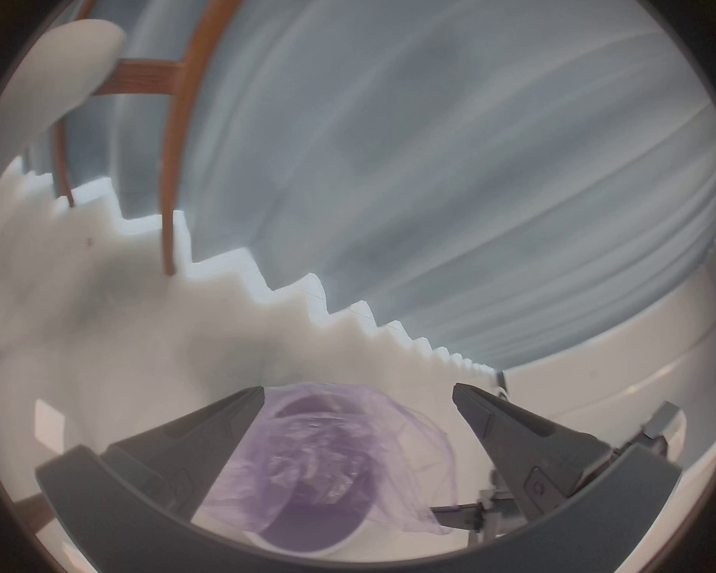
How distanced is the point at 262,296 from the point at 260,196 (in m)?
0.26

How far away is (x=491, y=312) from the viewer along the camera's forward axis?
0.64 meters

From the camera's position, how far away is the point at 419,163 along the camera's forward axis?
26.6 centimetres

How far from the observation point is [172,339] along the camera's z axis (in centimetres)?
30.2

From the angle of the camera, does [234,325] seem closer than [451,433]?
Yes

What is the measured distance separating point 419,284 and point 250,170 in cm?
52.1

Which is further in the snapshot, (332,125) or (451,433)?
(451,433)

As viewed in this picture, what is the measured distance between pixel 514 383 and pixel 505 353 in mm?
837

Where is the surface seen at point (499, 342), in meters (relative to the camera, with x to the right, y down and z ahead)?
(0.742, 0.288, 0.904)

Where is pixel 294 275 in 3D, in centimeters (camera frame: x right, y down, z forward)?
(-14.6, -2.6, 44.8)

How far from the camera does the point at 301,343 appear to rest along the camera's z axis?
517 millimetres

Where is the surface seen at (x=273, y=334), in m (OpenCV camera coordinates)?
(-0.209, 0.118, 0.467)

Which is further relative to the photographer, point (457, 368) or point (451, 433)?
point (457, 368)

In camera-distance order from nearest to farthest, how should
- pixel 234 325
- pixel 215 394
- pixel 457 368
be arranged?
pixel 215 394 < pixel 234 325 < pixel 457 368

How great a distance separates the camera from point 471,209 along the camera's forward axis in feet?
1.16

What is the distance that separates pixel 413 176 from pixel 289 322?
1.450 feet

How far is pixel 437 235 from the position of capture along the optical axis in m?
0.40

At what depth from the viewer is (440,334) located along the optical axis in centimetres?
82.6

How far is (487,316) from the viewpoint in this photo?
0.66 metres

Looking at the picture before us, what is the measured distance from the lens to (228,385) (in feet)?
1.13

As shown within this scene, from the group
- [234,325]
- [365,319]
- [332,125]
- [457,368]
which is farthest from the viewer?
[457,368]

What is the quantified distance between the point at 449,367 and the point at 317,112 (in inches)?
47.59

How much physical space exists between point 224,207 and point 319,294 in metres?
0.36
